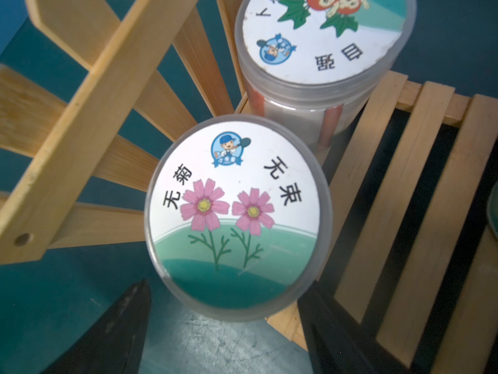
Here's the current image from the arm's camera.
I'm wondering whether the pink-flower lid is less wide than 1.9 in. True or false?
false
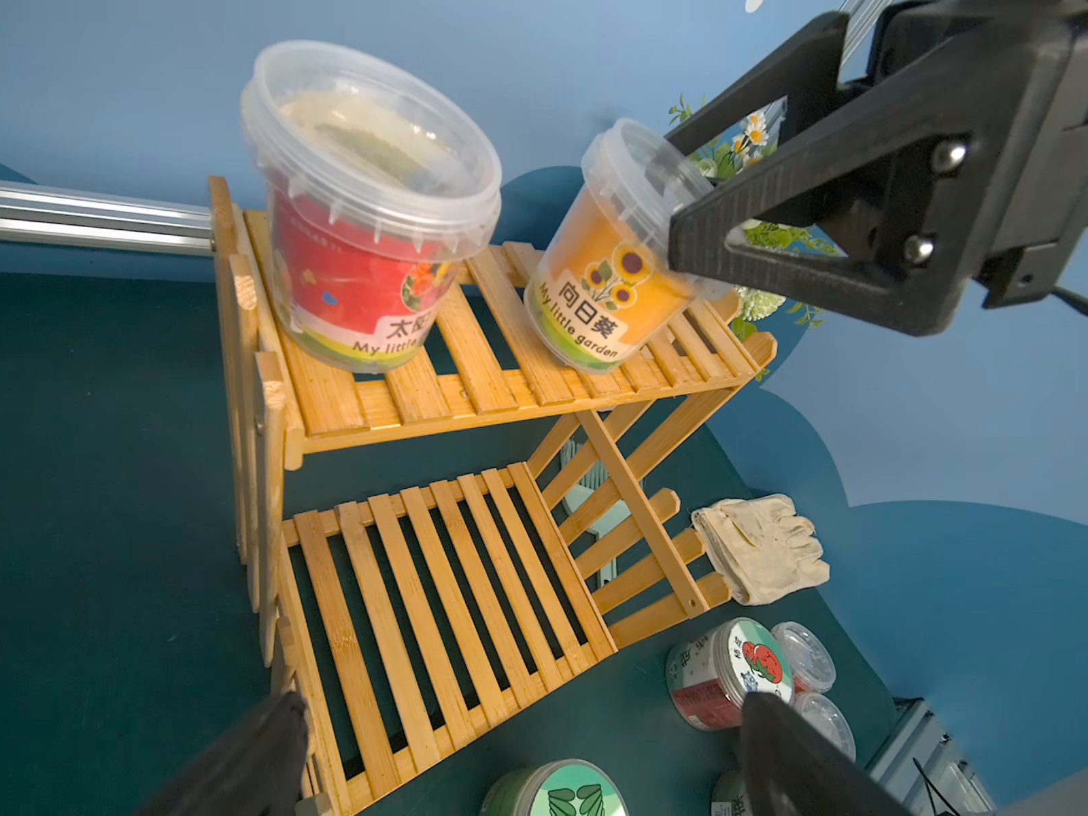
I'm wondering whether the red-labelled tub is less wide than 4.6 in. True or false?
true
